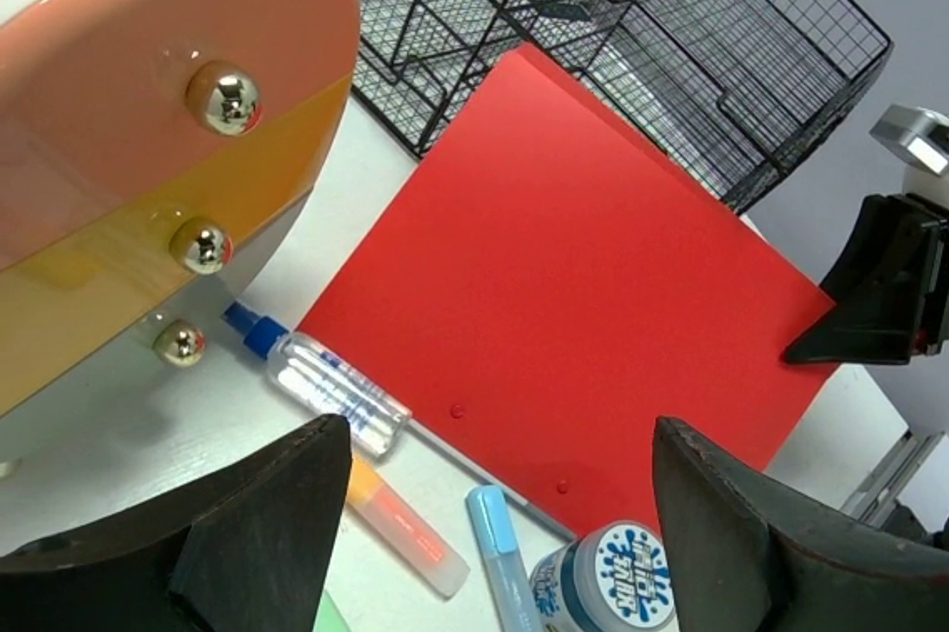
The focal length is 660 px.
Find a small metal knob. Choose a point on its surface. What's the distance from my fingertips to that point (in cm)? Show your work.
Where the fingertips would meet: pixel (497, 432), depth ≈ 14.9 cm
Small metal knob: pixel (220, 94), depth ≈ 20.6 cm
Ahead = object depth - fingertip depth = 20.6 - 14.9 = 5.7 cm
Right of the fingertips ≈ -9.0 cm
Down from the fingertips ≈ -10.1 cm
Distance = √(ahead² + right² + down²) = √(5.7² + (-9.0)² + (-10.1)²) = 14.7 cm
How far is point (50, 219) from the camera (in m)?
0.187
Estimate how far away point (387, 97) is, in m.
0.579
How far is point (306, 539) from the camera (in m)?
0.121
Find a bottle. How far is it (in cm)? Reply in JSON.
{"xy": [306, 369], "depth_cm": 39.0}
